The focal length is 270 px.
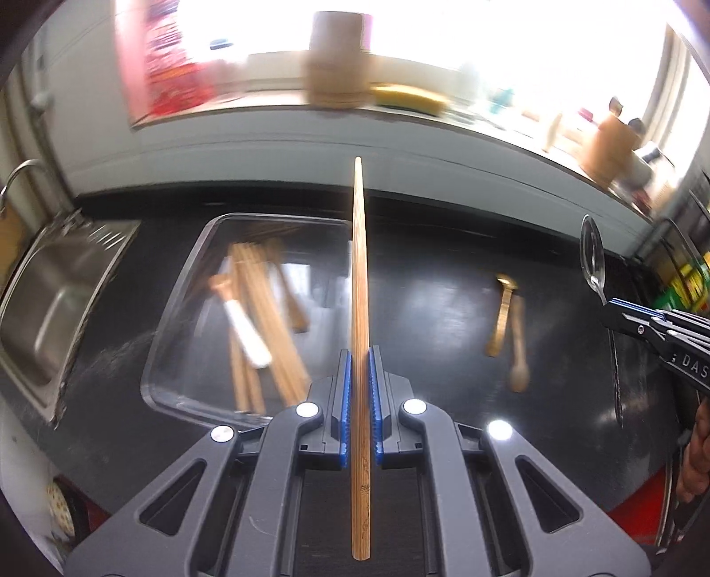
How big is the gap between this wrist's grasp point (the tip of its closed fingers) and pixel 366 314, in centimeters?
2.3

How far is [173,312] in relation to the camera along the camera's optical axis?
254mm

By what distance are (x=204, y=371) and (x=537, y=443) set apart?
1.342 feet

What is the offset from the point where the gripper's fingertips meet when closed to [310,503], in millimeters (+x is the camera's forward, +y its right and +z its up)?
(70, -43, -172)

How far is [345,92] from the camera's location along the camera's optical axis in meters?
0.283

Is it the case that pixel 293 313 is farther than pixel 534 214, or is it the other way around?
pixel 534 214

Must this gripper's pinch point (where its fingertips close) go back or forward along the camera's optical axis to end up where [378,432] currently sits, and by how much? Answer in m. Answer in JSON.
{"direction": "back", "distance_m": 0.056}

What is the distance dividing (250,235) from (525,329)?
41.6cm

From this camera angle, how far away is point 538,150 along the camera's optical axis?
12.96 inches

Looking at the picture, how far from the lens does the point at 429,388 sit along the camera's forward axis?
11.15 inches

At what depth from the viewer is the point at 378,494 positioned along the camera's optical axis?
0.212 metres

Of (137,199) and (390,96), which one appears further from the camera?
(137,199)

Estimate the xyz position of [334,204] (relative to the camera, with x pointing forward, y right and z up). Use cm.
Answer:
(42.8, -3.4, 13.5)

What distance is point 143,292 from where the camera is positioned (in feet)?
1.017

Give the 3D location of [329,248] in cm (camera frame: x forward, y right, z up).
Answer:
(37.0, -3.6, 5.5)

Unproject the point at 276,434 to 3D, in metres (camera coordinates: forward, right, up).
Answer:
(0.069, -0.023, -0.042)

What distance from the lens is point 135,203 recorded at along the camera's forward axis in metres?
0.415

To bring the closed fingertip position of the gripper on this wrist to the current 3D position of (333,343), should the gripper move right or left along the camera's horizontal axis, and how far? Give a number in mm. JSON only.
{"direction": "left", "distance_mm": 24}

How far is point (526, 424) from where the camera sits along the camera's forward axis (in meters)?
0.259

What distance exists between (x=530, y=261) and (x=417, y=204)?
0.236 meters

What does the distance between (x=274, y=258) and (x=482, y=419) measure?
332mm

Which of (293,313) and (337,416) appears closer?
(337,416)

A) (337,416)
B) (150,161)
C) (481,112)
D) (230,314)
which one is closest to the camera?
(337,416)

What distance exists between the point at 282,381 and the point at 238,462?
0.210 meters

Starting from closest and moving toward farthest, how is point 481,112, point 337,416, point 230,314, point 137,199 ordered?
point 337,416, point 230,314, point 481,112, point 137,199

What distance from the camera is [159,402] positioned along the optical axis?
19.5 cm

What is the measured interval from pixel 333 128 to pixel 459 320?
31.4 centimetres
